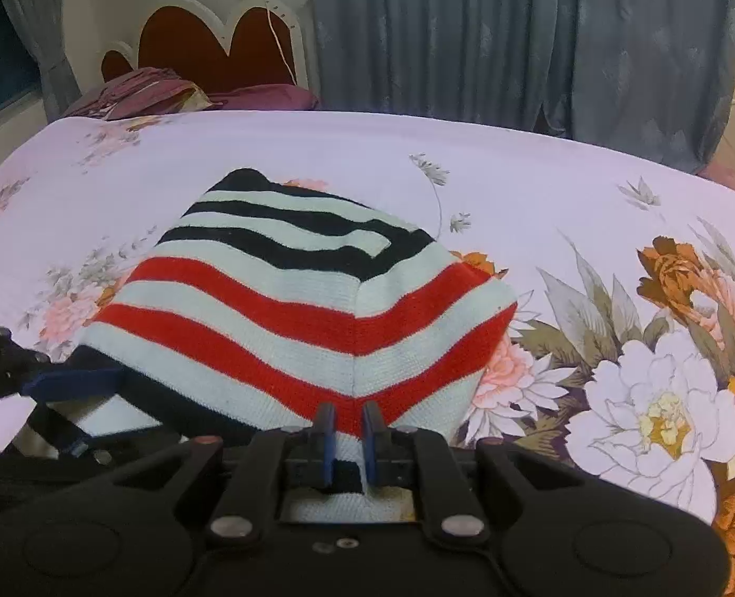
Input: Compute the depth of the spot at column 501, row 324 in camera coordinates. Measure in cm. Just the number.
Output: 18.4
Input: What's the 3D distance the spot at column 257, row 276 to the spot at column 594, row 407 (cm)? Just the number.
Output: 19.3
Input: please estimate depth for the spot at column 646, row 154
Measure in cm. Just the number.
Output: 104.8
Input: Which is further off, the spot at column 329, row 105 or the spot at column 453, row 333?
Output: spot at column 329, row 105
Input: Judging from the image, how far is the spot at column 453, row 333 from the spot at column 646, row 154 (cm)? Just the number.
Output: 139.3
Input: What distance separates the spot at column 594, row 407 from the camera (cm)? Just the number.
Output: 18.0
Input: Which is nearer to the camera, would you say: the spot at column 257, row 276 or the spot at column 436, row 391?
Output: spot at column 436, row 391
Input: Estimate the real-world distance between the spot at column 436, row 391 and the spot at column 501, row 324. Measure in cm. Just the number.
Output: 5.3
